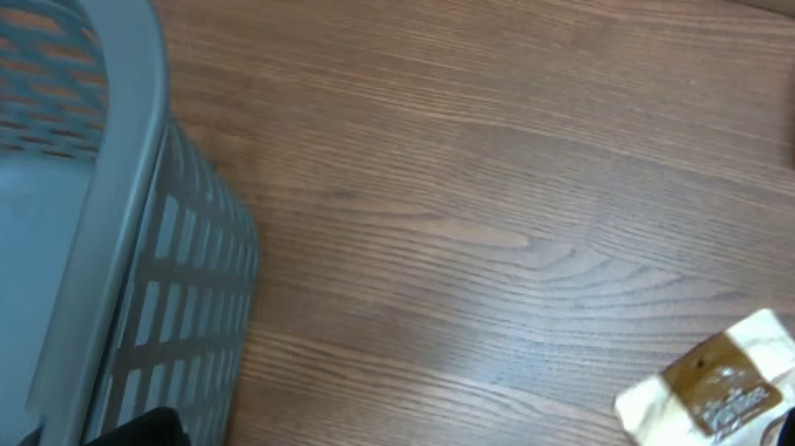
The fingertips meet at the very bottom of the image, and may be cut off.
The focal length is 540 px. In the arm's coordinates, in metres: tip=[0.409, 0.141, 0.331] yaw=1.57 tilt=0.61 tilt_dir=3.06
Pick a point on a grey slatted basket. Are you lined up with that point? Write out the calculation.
Grey slatted basket: at (88, 231)
Where the gripper would land if lowered vertically: (426, 356)
Offset right in the picture ≈ -0.103 m
Offset up in the picture ≈ 0.047 m
Picture right, in the arm's axes = (cos(yaw), sin(yaw)) = (cos(1.57), sin(1.57)) = (0.001, 1.000)
Picture up, in the arm's axes = (-sin(yaw), cos(yaw)) = (-1.000, 0.001)
Move = offset right · picture right + offset up · picture up = -0.103 · (0.001, 1.000) + 0.047 · (-1.000, 0.001) = (-0.047, -0.103) m
Goal = tip + move = (0.409, 0.141) + (-0.047, -0.103) = (0.362, 0.038) m
Distance to move = √((-0.047)² + (-0.103)²) = 0.113 m
Lined up (within 0.02 m)? 0.113 ≥ 0.02, so no
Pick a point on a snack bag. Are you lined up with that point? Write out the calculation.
Snack bag: at (704, 413)
Where the gripper would land if lowered vertically: (426, 356)
Offset right in the picture ≈ 0.213 m
Offset up in the picture ≈ -0.040 m
Picture right, in the arm's axes = (cos(yaw), sin(yaw)) = (cos(1.57), sin(1.57)) = (0.001, 1.000)
Picture up, in the arm's axes = (-sin(yaw), cos(yaw)) = (-1.000, 0.001)
Move = offset right · picture right + offset up · picture up = 0.213 · (0.001, 1.000) + (-0.040) · (-1.000, 0.001) = (0.040, 0.213) m
Goal = tip + move = (0.409, 0.141) + (0.040, 0.213) = (0.449, 0.354) m
Distance to move = √(0.040² + 0.213²) = 0.217 m
Lined up (within 0.02 m)? 0.217 ≥ 0.02, so no
